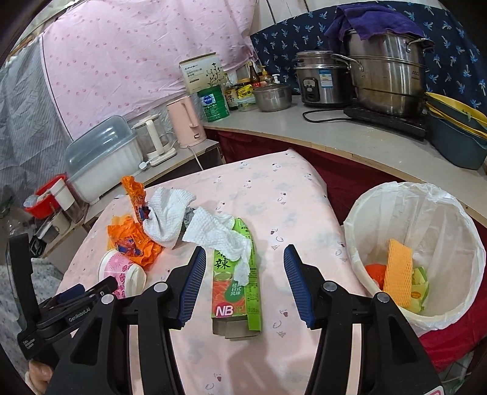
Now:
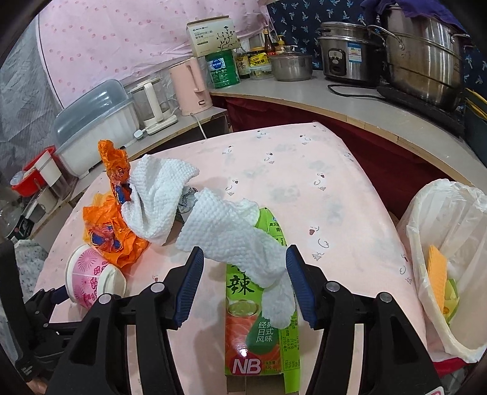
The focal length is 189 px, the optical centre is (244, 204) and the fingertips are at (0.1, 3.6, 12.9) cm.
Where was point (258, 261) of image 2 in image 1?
[230, 246]
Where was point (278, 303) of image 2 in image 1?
[242, 270]
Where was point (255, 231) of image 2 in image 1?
[230, 231]
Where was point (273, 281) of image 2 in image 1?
[238, 256]
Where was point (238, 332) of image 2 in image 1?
[220, 290]
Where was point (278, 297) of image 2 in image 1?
[241, 266]
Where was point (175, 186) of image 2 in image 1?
[181, 207]
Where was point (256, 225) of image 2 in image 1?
[232, 229]
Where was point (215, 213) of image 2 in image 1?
[205, 220]
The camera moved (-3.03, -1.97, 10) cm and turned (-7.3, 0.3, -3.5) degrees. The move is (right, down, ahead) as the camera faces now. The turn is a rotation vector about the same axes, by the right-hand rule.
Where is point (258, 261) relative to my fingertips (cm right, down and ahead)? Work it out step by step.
In image 1: (230, 246)
Lens distortion: small
With the camera's turn undone = (230, 246) rotated by (7.3, -0.3, 3.5) degrees = (228, 220)
Parallax in y = 220 - 261 = -41 px
Pixels from centre = 220 - 204 = 16 px
Depth = (focal length · move down - pixels from centre · move ahead) / parallax = (189 · (-1.97) - 16 · 10) / (-41) = (-372.33 - 160) / (-41) = -532.33 / (-41) = 13.0 cm
Right of the camera ≈ 1.0 cm
Down from the camera ≈ 4.1 cm
From the fingertips = (right, down, depth) - fingertips = (1.0, 4.1, 13.0) - (0.1, 3.6, 12.9) = (0.9, 0.5, 0.1) cm
Is that point where the fingertips would close? yes
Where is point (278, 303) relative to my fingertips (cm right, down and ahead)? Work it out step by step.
In image 1: (242, 270)
Lens distortion: too large to triangulate
Depth ≈ 11.4 cm
Right of the camera ≈ 2.3 cm
Down from the camera ≈ 6.8 cm
From the fingertips = (right, down, depth) - fingertips = (2.3, 6.8, 11.4) - (0.1, 3.6, 12.9) = (2.2, 3.2, -1.5) cm
Is that point where the fingertips would close? no
